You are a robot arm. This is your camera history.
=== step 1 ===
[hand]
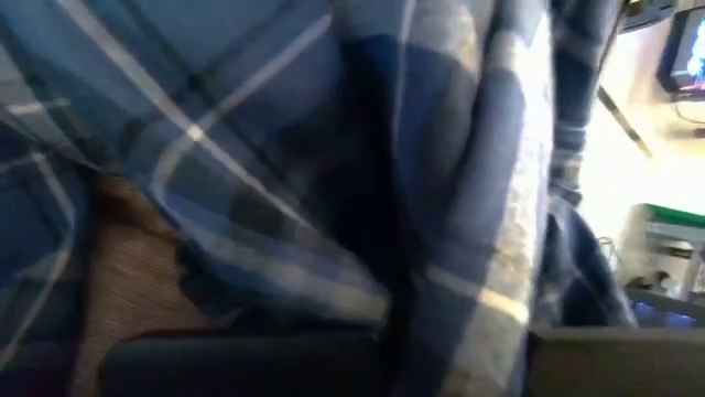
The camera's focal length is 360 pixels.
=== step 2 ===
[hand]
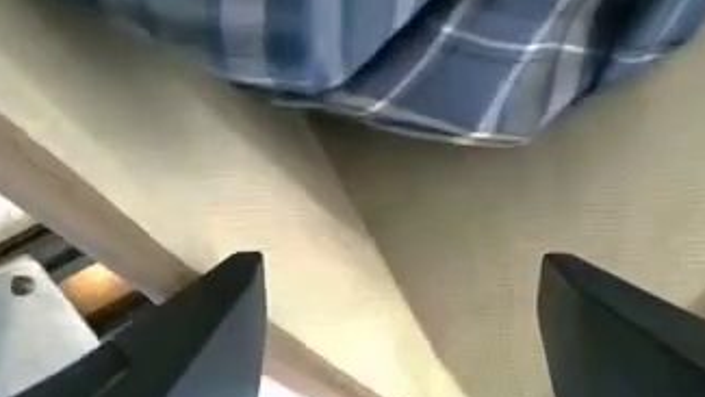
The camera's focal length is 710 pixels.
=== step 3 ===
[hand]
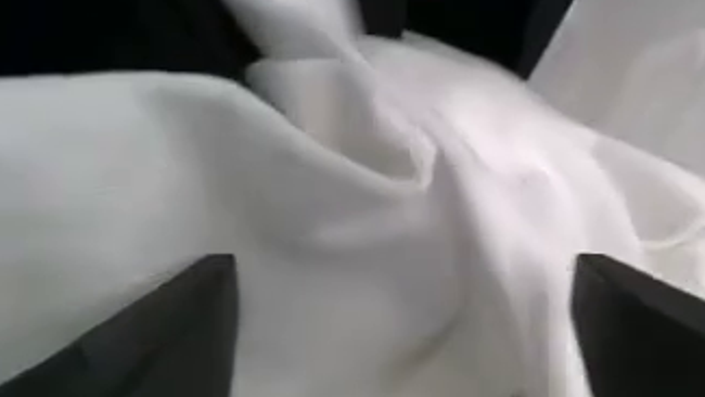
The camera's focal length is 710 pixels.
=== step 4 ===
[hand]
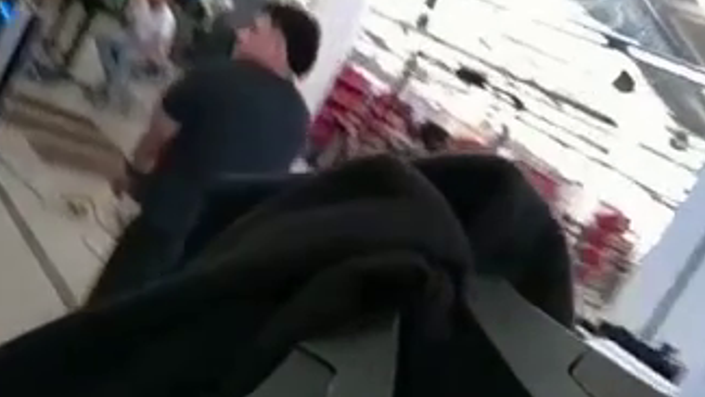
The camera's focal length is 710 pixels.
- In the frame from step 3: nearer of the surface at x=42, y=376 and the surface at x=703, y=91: the surface at x=42, y=376
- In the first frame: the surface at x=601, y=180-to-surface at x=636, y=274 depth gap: 1.0 feet
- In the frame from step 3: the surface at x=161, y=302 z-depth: 0.3 feet
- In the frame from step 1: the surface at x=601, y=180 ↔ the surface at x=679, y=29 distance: 3.6 feet
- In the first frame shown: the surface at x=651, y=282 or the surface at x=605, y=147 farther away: the surface at x=651, y=282
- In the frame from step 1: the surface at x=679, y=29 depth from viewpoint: 6.9 feet
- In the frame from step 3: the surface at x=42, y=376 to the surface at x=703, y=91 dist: 0.6 feet
